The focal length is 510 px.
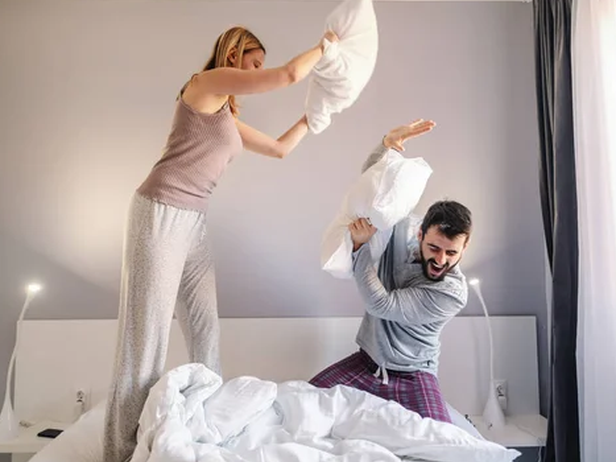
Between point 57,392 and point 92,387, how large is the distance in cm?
15

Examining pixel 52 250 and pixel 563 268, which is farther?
pixel 52 250

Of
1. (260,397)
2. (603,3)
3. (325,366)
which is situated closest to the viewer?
(260,397)

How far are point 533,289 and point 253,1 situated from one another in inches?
75.5

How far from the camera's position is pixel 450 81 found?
2501 millimetres

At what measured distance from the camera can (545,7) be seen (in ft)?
7.45

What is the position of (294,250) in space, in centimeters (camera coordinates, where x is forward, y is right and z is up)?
(242, -6, -9)

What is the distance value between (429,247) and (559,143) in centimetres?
70

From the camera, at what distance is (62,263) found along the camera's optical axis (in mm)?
2367

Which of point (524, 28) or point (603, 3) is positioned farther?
point (524, 28)

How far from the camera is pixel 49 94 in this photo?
2413 millimetres

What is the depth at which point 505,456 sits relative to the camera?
135cm

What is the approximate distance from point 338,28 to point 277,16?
3.11 feet

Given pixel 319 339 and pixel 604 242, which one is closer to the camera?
pixel 604 242

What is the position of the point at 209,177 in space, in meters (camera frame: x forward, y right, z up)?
(1.61, -0.31, 0.17)

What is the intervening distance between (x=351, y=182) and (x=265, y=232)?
472mm

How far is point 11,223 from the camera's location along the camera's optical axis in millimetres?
2369

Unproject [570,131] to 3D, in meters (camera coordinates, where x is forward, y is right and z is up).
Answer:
(2.02, 1.02, 0.39)

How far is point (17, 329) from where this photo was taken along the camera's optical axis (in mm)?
2228

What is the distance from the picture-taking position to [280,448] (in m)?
1.25

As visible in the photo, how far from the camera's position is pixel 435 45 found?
2.51m

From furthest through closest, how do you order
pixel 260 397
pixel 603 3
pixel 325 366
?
1. pixel 325 366
2. pixel 603 3
3. pixel 260 397

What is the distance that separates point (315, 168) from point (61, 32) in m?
1.39
